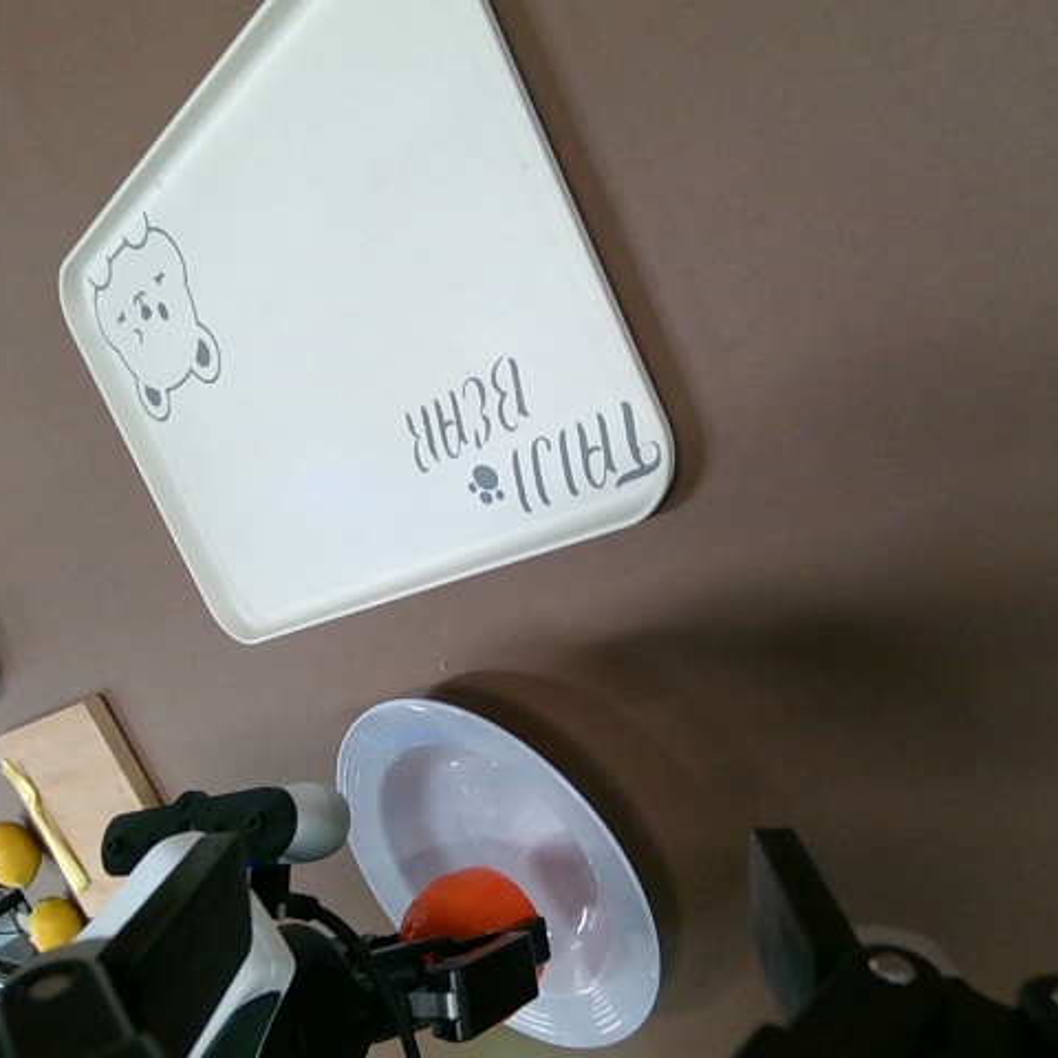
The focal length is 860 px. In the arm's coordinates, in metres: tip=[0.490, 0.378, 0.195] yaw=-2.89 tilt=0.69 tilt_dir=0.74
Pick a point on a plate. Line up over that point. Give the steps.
Plate: pixel (598, 893)
Where the gripper would land: (839, 516)
Error right in the picture ≈ -0.088 m
Error up in the picture ≈ -0.223 m
Picture right, in the arm's axes = (cos(yaw), sin(yaw)) = (cos(-2.89), sin(-2.89)) = (-0.969, -0.249)
Picture up, in the arm's axes = (-sin(yaw), cos(yaw)) = (0.249, -0.969)
Move = error right × picture right + error up × picture up = -0.088 × (-0.969, -0.249) + (-0.223) × (0.249, -0.969) = (0.030, 0.238) m
Target = tip + move = (0.490, 0.378) + (0.030, 0.238) = (0.520, 0.616) m
Distance to move = √(0.030² + 0.238²) = 0.240 m
Lined up before the move (within 0.02 m)? 0.240 ≥ 0.02, so no
